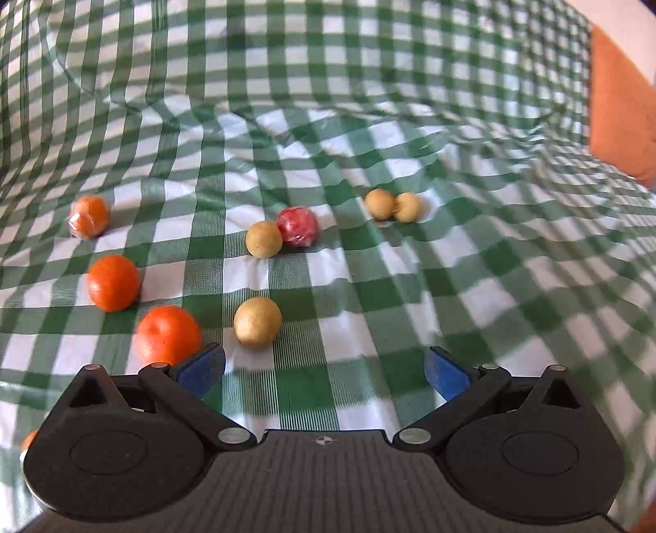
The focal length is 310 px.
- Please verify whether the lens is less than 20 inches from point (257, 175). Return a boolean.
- true
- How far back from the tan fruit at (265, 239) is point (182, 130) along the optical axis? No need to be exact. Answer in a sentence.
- The difference in camera distance, point (182, 130) minus the tan fruit at (265, 239), is 5 inches.
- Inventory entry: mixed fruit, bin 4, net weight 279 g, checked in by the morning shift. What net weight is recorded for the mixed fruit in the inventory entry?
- 279 g
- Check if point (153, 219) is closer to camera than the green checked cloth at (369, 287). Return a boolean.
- false
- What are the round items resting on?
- A green and white checked cloth
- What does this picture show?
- A black two-fingered gripper reaches over a checked cloth scattered with small round orange, tan and red items that look like fruit, some of them wrapped in clear plastic.
